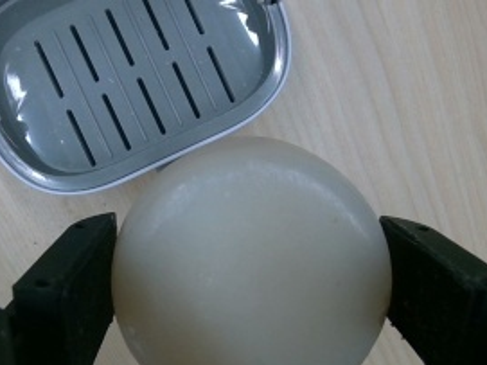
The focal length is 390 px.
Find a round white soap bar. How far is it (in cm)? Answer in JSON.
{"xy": [252, 275], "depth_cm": 7.7}
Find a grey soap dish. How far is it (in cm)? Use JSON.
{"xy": [105, 85], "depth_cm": 18.8}
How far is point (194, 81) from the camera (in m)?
0.193
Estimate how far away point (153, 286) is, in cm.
7.9
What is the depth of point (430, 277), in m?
0.077
